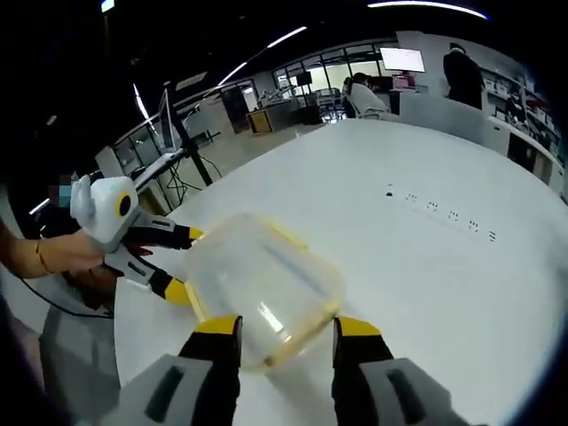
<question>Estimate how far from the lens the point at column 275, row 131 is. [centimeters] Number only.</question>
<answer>429.3</answer>
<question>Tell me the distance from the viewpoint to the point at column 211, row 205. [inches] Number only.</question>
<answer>17.9</answer>
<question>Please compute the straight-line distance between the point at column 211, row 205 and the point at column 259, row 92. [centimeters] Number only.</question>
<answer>652.2</answer>
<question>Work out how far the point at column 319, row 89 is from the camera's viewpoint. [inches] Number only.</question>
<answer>170.2</answer>
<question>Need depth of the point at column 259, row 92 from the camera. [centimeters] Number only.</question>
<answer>508.1</answer>
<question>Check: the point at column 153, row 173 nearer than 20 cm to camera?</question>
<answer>no</answer>
